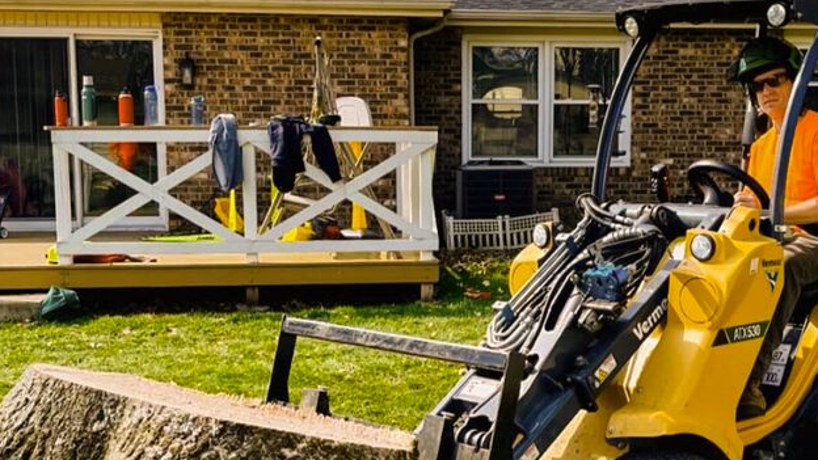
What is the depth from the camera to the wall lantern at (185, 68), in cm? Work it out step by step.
Opposite edges: (186, 52), (186, 89)
Actual size across the view ≈ 38.2 cm
Size in the image = 89 - 52 = 37 px
Focal length ≈ 1280 px
Distance = focal length × actual size / size in the image = 1280 × 38.2 / 37 = 1321.5 cm
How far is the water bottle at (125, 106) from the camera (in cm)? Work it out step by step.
Opposite edges: (125, 90), (126, 126)
Actual size across the view ≈ 37.0 cm
Size in the image = √((126 - 125)² + (126 - 90)²) = 36 px
Distance = focal length × actual size / size in the image = 1280 × 37.0 / 36 = 1315.6 cm
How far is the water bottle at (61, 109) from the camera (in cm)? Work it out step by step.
Opposite edges: (60, 91), (62, 127)
Actual size across the view ≈ 37.2 cm
Size in the image = √((62 - 60)² + (127 - 91)²) = 36 px
Distance = focal length × actual size / size in the image = 1280 × 37.2 / 36 = 1322.7 cm
